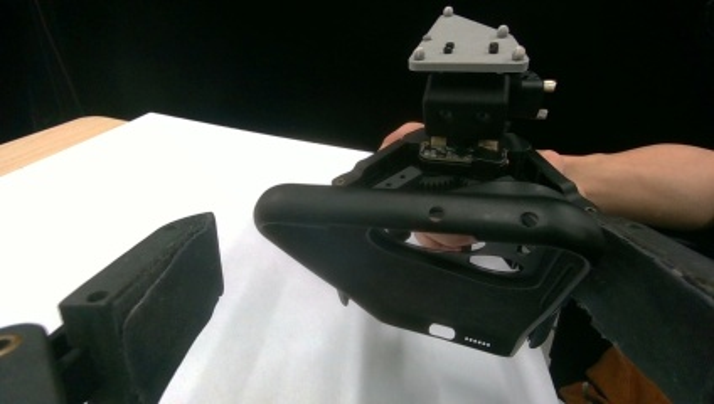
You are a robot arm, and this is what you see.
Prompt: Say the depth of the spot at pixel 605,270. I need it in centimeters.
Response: about 8.0 cm

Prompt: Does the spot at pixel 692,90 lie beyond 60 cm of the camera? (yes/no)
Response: yes

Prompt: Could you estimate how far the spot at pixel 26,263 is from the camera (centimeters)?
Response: about 26.4 cm

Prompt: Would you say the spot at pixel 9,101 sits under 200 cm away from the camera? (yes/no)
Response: yes

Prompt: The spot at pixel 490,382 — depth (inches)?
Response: about 9.2 in

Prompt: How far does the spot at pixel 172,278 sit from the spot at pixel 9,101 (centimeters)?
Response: about 147.2 cm

